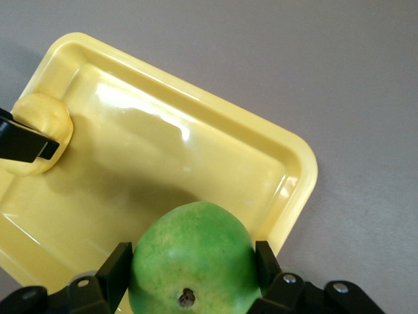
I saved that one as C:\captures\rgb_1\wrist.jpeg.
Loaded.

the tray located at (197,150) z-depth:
26.5 cm
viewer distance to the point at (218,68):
27.9 cm
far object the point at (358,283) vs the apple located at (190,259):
The point at (358,283)
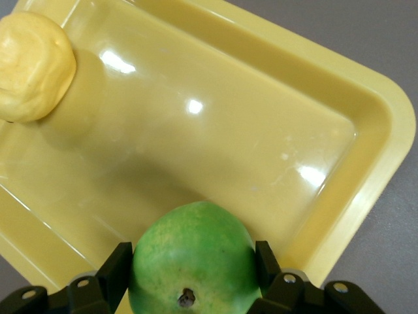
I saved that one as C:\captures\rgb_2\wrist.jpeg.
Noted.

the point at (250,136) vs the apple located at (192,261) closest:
The apple located at (192,261)
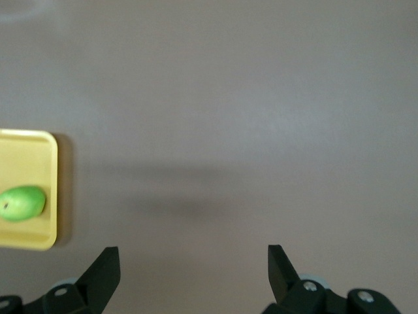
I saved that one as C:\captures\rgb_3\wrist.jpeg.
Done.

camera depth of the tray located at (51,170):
54.0 cm
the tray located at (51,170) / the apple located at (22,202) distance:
8.4 cm
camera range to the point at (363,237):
51.2 cm
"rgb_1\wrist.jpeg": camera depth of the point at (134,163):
27.7 cm
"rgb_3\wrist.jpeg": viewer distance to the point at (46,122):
56.9 cm
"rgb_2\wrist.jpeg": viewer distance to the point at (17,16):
19.4 cm
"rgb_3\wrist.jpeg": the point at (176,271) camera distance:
56.2 cm
